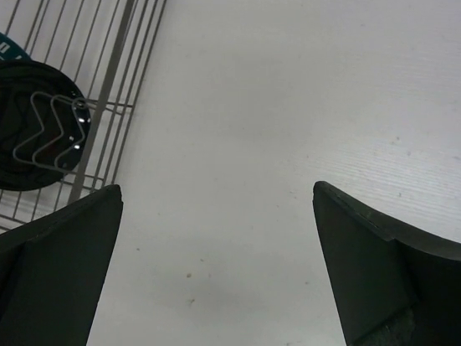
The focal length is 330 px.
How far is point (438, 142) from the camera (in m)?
0.335
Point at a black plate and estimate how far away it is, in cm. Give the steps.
Pixel: (4, 121)
Edge pixels: (3, 189), (48, 66)
Size in pixels = √((48 - 3)² + (189 - 66)²) = 131 px
Real size ≈ 14.7 cm
Distance from the camera = focal length × real size / size in pixels = 330 × 14.7 / 131 = 37.0 cm
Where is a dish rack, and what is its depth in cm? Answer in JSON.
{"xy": [86, 18], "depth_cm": 48.3}
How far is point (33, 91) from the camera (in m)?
0.374
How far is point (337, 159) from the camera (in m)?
0.356
